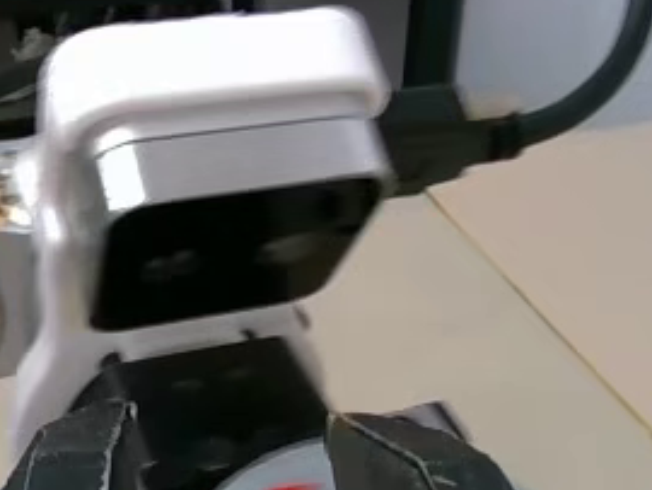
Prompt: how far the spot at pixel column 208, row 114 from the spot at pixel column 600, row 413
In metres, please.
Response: 0.363

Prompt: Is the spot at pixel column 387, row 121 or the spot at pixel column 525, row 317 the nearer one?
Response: spot at pixel column 387, row 121

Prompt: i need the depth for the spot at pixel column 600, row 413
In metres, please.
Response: 0.455

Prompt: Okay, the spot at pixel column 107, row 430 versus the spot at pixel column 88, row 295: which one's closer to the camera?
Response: spot at pixel column 107, row 430

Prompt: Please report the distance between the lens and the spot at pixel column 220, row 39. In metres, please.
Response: 0.138

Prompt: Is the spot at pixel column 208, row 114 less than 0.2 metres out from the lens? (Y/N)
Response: Y

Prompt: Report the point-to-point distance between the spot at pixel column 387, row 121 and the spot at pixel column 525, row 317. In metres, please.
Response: 0.382

